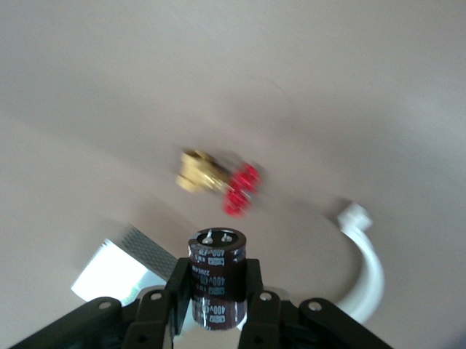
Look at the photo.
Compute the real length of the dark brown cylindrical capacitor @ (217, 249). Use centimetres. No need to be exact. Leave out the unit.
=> 5
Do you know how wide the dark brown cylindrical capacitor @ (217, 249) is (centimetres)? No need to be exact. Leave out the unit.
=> 3
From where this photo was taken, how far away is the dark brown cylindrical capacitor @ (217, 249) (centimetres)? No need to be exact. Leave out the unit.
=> 13
